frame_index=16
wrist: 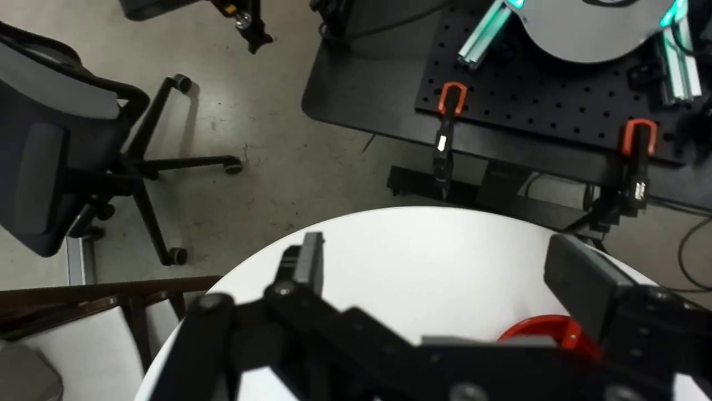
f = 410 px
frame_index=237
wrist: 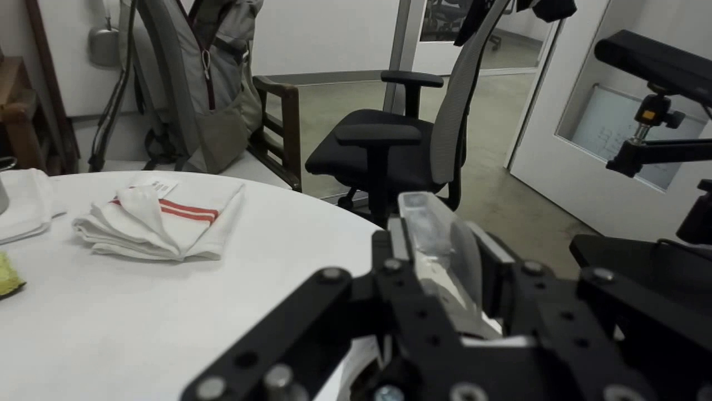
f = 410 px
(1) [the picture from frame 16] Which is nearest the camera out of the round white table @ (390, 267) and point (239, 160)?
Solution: The round white table @ (390, 267)
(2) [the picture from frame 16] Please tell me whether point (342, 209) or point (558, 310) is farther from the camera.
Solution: Point (342, 209)
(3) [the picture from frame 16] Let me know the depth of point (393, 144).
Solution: 1.48 m
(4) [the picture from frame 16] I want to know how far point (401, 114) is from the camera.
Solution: 0.56 m
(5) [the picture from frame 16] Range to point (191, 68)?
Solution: 1.72 m
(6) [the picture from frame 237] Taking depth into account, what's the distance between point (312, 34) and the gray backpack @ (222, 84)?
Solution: 2.12 m
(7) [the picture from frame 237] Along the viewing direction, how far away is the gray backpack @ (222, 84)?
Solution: 0.97 m
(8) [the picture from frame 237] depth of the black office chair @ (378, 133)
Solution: 1.10 m
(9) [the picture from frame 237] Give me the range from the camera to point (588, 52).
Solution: 2.18 m
